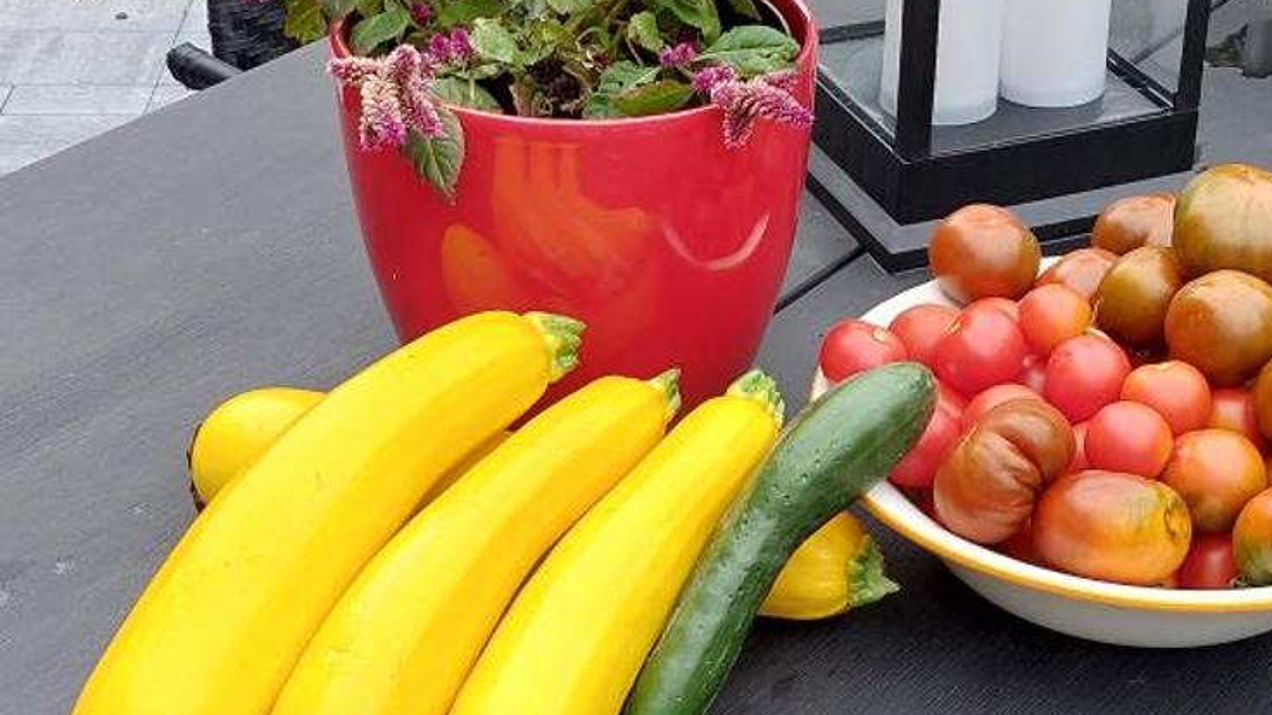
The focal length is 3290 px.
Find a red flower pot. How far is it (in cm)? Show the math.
Location: (603, 223)
Edge pixels: (365, 240), (796, 209)
Size in pixels = √((796 − 365)² + (240 − 209)²) = 432 px
Real size ≈ 16.2 cm
Distance = focal length × real size / size in pixels = 3290 × 16.2 / 432 = 123.4 cm
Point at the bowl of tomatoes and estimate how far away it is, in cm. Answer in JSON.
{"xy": [1176, 420], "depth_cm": 117.0}
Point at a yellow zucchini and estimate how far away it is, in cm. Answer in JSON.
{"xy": [289, 565], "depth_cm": 109.9}
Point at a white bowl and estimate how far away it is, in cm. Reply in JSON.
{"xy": [1155, 600], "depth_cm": 113.9}
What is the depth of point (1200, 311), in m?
1.177
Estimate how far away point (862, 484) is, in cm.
115.1
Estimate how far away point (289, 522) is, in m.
1.107
